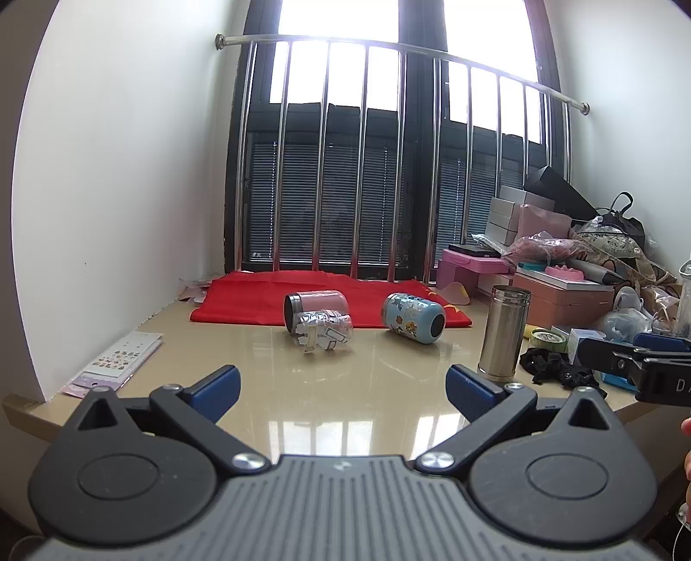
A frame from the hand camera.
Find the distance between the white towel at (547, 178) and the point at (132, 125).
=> Not found
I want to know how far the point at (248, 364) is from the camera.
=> 0.488 meters
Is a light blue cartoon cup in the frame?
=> Yes
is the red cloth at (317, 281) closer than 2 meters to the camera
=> Yes
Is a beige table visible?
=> Yes
